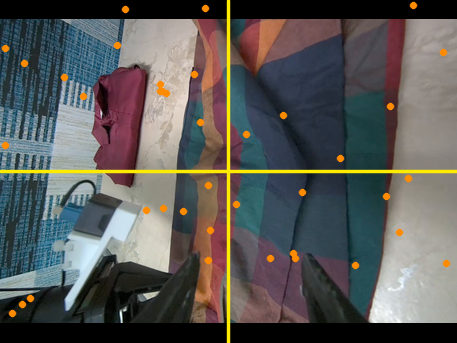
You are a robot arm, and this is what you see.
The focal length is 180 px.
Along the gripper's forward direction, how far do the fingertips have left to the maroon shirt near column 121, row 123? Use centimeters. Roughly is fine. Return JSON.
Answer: {"result_cm": 34}
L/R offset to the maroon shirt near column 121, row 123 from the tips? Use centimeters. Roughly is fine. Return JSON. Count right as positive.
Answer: {"right_cm": -29}
